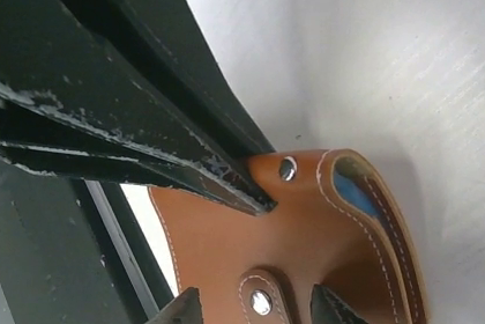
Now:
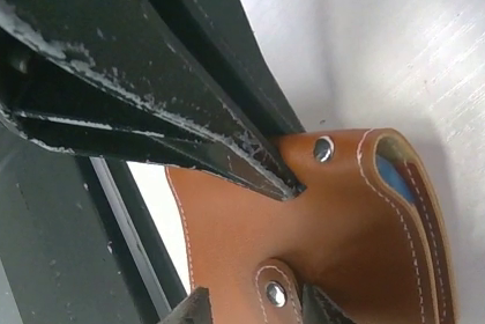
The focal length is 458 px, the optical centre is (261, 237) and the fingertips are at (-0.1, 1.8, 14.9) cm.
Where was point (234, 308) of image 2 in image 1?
[220, 317]
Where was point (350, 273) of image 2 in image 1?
[326, 278]
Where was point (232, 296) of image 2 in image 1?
[218, 305]
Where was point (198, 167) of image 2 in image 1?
[174, 186]
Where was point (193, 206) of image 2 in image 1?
[176, 222]
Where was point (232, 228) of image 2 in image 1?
[216, 239]
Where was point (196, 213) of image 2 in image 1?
[180, 228]
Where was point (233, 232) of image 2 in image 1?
[215, 244]
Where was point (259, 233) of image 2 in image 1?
[239, 245]
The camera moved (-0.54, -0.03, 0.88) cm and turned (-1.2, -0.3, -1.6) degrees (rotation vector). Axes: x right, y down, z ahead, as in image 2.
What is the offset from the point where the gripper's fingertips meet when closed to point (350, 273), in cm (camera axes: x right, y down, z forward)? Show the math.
In image 1: (326, 278)
Lens distortion: small
Without the rotation = (326, 278) rotated by (1.2, 0.3, 1.6) degrees = (327, 270)
Shift in x = 327 − 350 = -23 px
Pixels from centre = 327 − 261 = 66 px
Depth = (focal length × move right − pixels from centre × move ahead) ÷ shift = (458 × (-0.54) − 66 × 0.88) ÷ (-23) = (-247.32 − 58.08) ÷ (-23) = -305.4 ÷ (-23) = 13.3 cm
Right of the camera = (x − centre x) × depth ÷ focal length = (350 − 261) × 13.3 ÷ 458 = 2.6 cm
Down from the camera = (y − centre y) × depth ÷ focal length = (273 − 237) × 13.3 ÷ 458 = 1.0 cm
From the fingertips = (right, down, depth) − fingertips = (2.6, 1.0, 13.3) − (-0.1, 1.8, 14.9) = (2.7, -0.8, -1.6) cm
Between the fingers? maybe
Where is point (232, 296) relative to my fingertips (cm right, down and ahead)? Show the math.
In image 1: (218, 305)
Lens distortion: small
Without the rotation = (218, 305) rotated by (1.2, 0.3, 1.6) degrees = (219, 294)
Shift in x = 219 − 232 = -13 px
Pixels from centre = 219 − 261 = -42 px
Depth = (focal length × move right − pixels from centre × move ahead) ÷ shift = (458 × (-0.54) − (-42) × 0.88) ÷ (-13) = (-247.32 − (-36.96)) ÷ (-13) = -210.36 ÷ (-13) = 16.2 cm
Right of the camera = (x − centre x) × depth ÷ focal length = (232 − 261) × 16.2 ÷ 458 = -1.0 cm
Down from the camera = (y − centre y) × depth ÷ focal length = (296 − 237) × 16.2 ÷ 458 = 2.1 cm
From the fingertips = (right, down, depth) − fingertips = (-1.0, 2.1, 16.2) − (-0.1, 1.8, 14.9) = (-0.9, 0.3, 1.3) cm
Between the fingers? maybe
